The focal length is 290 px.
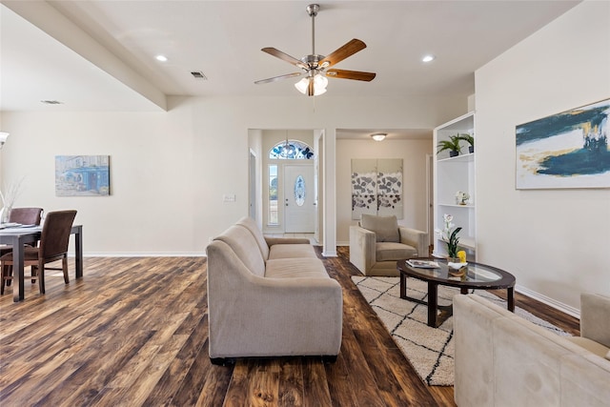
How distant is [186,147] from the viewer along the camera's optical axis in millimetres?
5250

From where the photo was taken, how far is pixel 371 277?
154 inches

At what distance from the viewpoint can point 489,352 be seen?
1.15m

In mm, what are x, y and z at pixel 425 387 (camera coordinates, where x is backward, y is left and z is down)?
(-1720, -716, 1092)

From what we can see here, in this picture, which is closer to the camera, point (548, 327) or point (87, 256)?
point (548, 327)

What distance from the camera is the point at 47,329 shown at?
8.14 feet

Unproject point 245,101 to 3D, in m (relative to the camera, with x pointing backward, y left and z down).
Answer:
(-5.25, 1.08, -1.85)

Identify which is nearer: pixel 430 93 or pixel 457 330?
pixel 457 330

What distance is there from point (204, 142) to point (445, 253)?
4662 millimetres

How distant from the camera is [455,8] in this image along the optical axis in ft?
8.93

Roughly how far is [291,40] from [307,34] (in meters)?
0.22

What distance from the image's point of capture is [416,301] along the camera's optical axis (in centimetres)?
301

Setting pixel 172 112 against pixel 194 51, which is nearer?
pixel 194 51

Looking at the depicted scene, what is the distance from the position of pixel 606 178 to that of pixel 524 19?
173 cm

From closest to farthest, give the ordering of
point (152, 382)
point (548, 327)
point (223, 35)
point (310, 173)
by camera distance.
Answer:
point (152, 382)
point (548, 327)
point (223, 35)
point (310, 173)

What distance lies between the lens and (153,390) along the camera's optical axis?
1.70 meters

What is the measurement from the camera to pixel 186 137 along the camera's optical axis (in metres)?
5.25

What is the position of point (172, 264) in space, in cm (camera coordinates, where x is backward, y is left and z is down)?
(-470, 216, 99)

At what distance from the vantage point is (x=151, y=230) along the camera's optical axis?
5285mm

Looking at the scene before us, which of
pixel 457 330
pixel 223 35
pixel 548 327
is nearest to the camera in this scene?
pixel 457 330

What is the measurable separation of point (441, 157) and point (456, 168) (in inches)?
11.8

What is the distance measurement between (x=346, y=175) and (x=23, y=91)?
222 inches

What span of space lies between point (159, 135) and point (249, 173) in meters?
1.73
